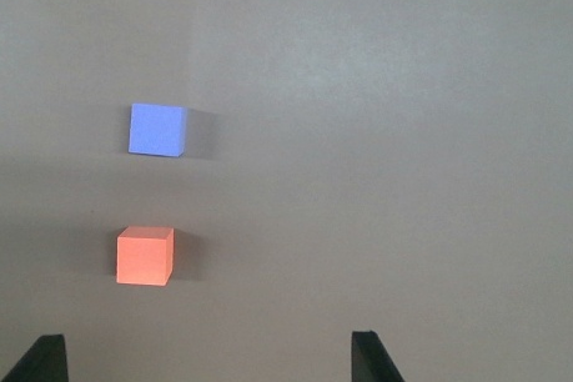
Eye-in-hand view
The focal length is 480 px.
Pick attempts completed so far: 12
> from the fingertips, is the purple block at (157,129) under 70 cm away
yes
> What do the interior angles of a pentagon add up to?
The interior angles of a pentagon add up to 540 degrees.
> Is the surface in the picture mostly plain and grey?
Yes, it is.
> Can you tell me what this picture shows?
A blue block and an orange-red block sit on a plain grey surface, with two dark gripper fingers visible at the bottom edge.
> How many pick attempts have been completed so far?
12 pick attempts
